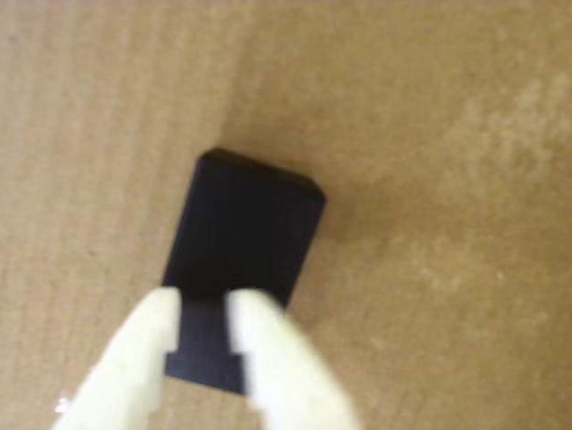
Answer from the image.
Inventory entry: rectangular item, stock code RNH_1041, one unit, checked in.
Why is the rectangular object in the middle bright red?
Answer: It isn't red; the rectangular object is black.
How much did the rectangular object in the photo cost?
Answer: Can't tell from the photo.
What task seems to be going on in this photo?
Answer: A gripper seems to be picking up or setting down a dark block.
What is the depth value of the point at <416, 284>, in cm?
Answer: 16.5
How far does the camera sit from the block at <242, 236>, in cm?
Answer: 14.4
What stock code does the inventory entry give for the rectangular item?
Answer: The stock code given is RNH_1041.
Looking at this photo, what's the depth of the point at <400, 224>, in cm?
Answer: 16.3
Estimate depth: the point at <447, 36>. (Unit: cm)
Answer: 15.7
